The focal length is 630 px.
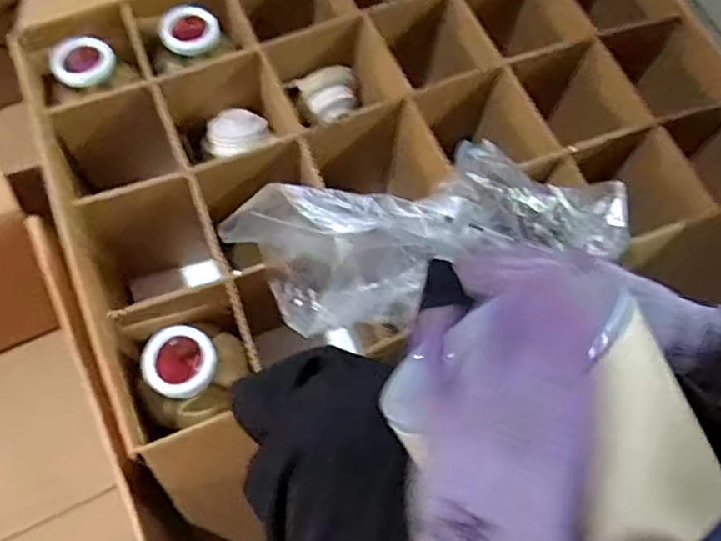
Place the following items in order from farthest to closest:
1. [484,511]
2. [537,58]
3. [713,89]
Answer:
[713,89], [537,58], [484,511]

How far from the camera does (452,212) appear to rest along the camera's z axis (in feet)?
1.843

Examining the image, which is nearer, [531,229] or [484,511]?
[484,511]

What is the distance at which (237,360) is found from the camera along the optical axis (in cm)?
57.1

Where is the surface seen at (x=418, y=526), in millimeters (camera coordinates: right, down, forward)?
(23, 102, 256)

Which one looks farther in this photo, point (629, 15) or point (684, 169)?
point (629, 15)

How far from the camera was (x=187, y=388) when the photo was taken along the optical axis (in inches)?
20.22

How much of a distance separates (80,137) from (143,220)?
10.7 centimetres

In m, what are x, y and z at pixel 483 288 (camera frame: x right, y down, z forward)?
(0.081, 0.012, 0.421)

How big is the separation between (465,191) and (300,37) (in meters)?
0.274

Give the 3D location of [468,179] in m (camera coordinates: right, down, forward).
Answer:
(0.092, -0.079, 0.540)

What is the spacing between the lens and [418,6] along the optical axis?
2.133 ft

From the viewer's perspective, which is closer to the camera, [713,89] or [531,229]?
[531,229]

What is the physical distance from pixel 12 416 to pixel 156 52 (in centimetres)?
48.1

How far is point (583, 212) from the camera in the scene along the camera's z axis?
54.6cm

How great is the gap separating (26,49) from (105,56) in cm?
9.8

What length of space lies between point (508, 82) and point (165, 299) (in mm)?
400

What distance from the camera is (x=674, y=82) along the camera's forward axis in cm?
73.1

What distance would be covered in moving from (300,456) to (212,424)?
0.389ft

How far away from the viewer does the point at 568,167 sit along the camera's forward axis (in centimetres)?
62.3

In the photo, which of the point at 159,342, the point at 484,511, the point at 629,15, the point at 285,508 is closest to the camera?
the point at 484,511

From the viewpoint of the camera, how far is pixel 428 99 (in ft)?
2.082

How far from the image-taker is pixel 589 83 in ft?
2.315
